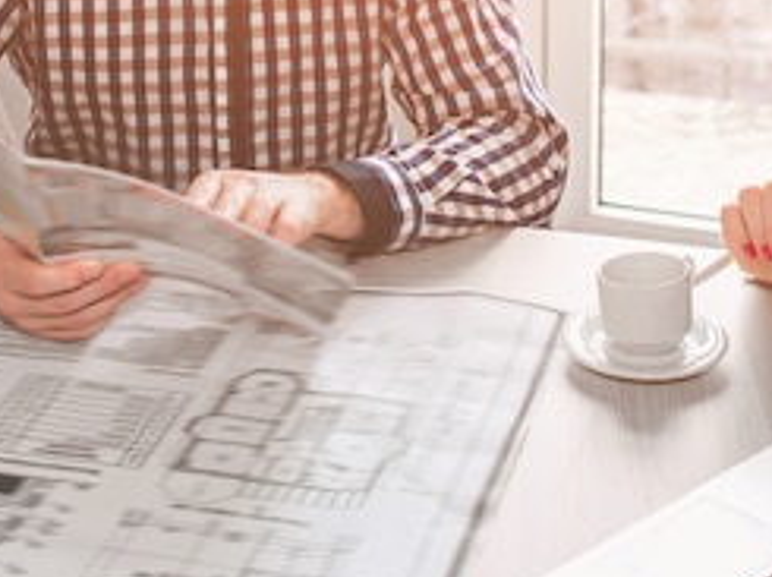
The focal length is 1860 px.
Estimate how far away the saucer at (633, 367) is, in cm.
126.5
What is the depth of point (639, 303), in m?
1.254
